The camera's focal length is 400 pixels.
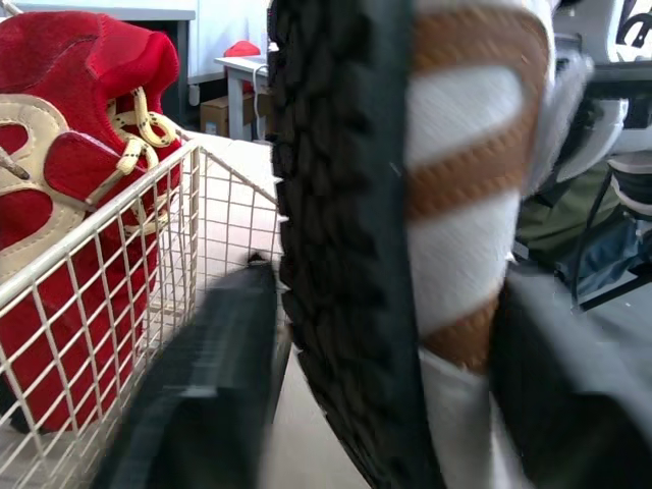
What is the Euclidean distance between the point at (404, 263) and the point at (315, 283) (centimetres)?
2.5cm.
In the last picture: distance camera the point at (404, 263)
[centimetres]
6.6cm.
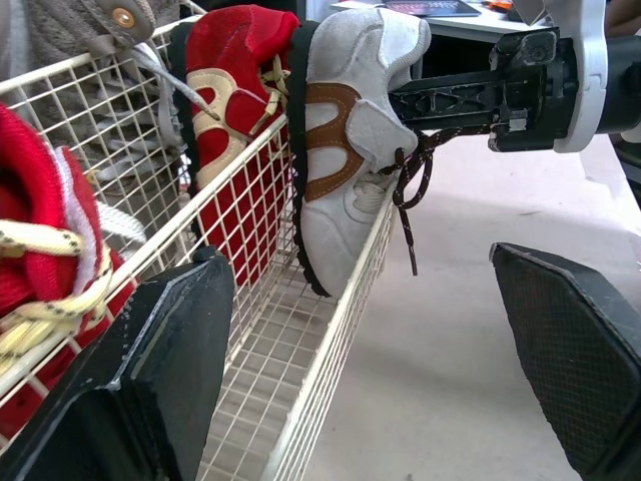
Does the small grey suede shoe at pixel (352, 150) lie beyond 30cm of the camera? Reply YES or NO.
NO.
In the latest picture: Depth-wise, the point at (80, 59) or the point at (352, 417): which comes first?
The point at (80, 59).
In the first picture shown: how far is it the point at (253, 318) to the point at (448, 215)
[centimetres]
4.0cm.
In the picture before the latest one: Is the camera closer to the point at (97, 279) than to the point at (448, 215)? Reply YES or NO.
NO.
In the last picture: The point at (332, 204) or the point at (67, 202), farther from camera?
The point at (332, 204).
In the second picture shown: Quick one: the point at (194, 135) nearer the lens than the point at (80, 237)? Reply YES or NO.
NO.
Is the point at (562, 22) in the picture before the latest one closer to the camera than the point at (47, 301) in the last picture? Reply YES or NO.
NO.
